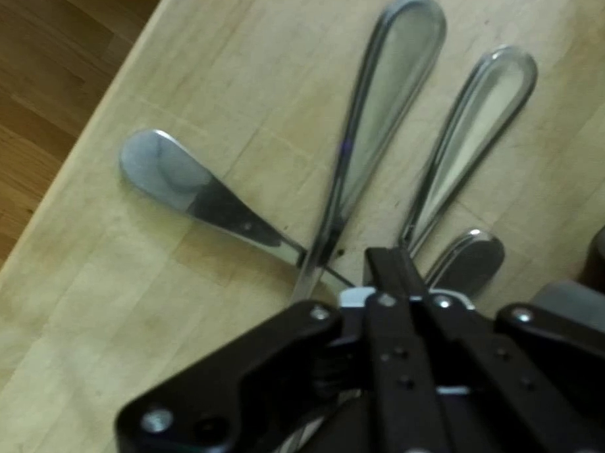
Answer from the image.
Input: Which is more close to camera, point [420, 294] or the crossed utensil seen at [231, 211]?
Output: point [420, 294]
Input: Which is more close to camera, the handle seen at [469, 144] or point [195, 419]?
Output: point [195, 419]
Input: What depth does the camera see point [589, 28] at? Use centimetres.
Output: 16.1
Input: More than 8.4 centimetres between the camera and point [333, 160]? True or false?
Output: true
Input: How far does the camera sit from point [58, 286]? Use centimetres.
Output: 16.9
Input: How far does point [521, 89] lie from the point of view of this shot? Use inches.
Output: 6.5
